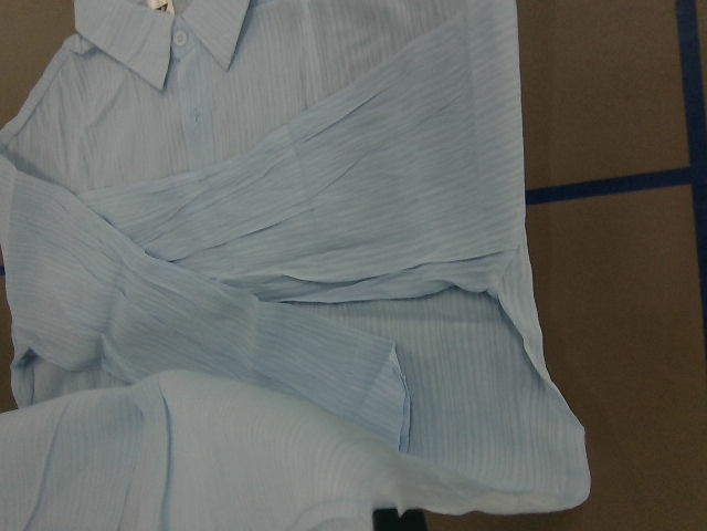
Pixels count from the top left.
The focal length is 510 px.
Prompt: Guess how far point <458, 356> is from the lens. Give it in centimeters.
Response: Around 36.1 centimeters.

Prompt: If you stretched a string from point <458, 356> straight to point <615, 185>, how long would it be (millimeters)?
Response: Around 151 millimeters.

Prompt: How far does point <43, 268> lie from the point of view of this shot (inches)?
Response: Around 20.4 inches.

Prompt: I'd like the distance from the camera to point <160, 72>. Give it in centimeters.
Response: Around 44.1 centimeters.

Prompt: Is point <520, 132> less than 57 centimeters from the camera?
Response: Yep.

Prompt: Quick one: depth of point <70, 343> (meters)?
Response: Around 0.513 meters.

